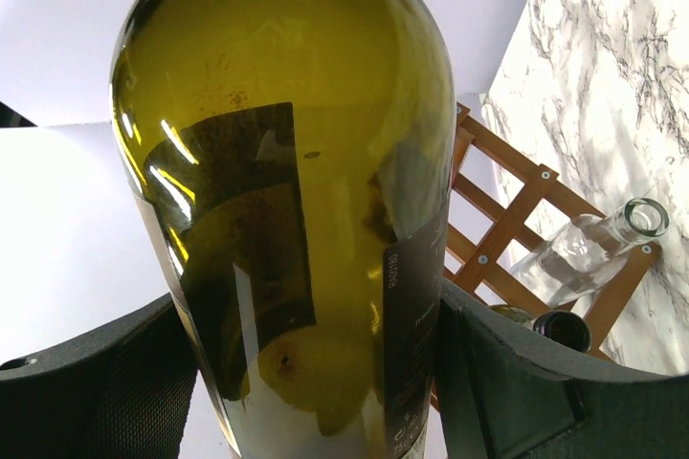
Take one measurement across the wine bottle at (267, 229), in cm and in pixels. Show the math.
Physical size: about 5.9 cm
Edges: (148, 229), (444, 229)
Size in pixels = 444 - 148 = 296 px
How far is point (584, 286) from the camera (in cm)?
35.3
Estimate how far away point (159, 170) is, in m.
0.070
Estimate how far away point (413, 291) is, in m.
0.087
